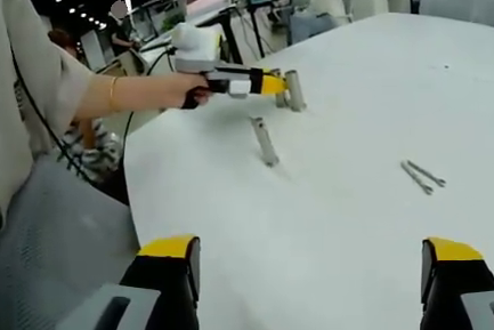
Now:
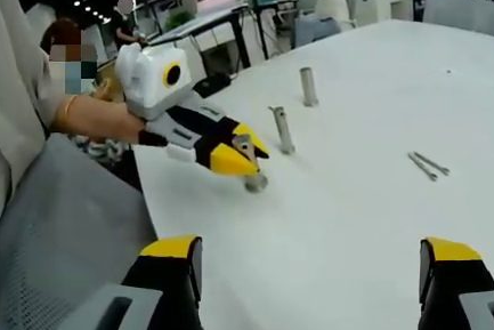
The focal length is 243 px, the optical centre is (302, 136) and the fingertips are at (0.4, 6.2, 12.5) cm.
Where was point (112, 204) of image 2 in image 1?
[100, 223]
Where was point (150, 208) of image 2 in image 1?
[136, 225]
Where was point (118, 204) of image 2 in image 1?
[106, 222]
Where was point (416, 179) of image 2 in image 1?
[410, 191]
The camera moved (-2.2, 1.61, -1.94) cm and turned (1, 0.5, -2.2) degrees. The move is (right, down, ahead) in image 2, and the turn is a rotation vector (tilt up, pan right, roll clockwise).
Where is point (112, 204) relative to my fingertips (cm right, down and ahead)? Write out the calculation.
Match in image 1: (100, 223)
Lens distortion: too large to triangulate
Depth by eye: about 22.6 cm
Right of the camera: about -24.0 cm
Down from the camera: about 8.6 cm
Offset = (right, down, depth) - fingertips = (-24.0, 8.6, 22.6) - (0.4, 6.2, 12.5) = (-24.4, 2.4, 10.1) cm
Between the fingers? no
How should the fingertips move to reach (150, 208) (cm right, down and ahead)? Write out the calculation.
Match in image 1: (136, 225)
Lens distortion: too large to triangulate
Depth by eye: about 26.2 cm
Right of the camera: about -20.0 cm
Down from the camera: about 9.4 cm
Offset = (right, down, depth) - fingertips = (-20.0, 9.4, 26.2) - (0.4, 6.2, 12.5) = (-20.4, 3.2, 13.7) cm
Between the fingers? no
